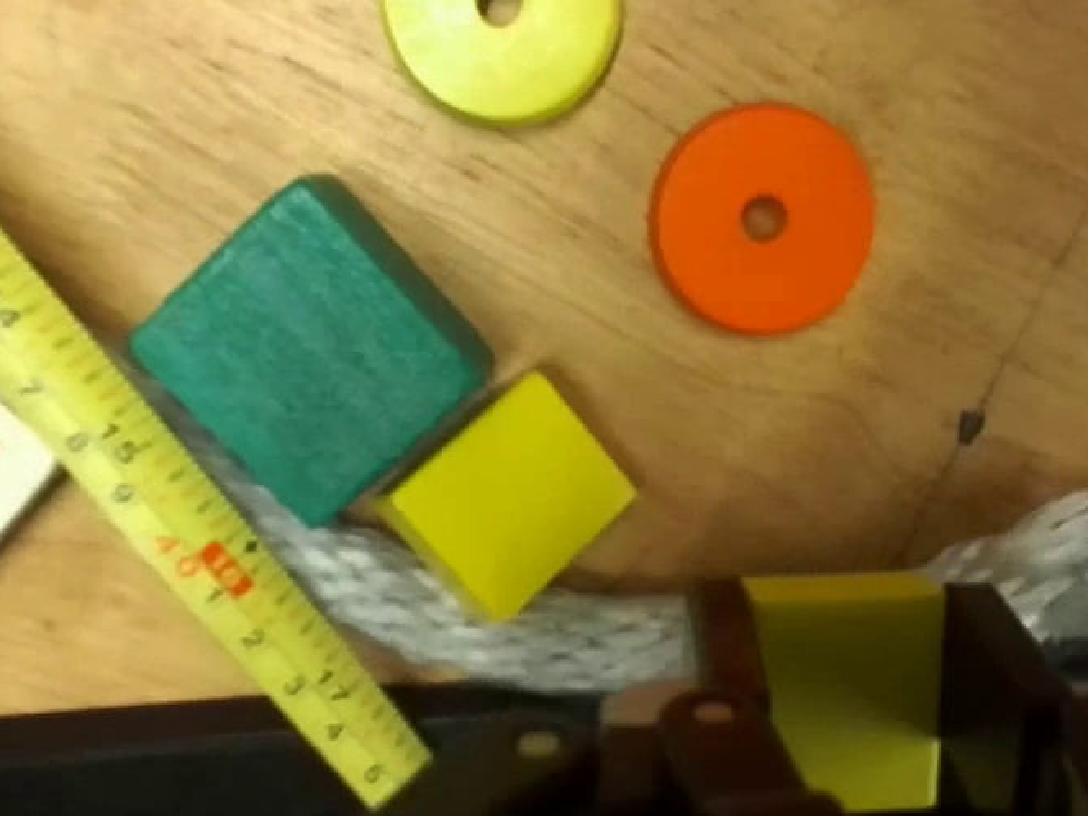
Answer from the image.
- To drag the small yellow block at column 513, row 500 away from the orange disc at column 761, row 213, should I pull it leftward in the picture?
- yes
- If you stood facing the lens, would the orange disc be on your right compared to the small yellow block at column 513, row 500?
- no
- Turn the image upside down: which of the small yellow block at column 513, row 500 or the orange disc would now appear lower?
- the orange disc
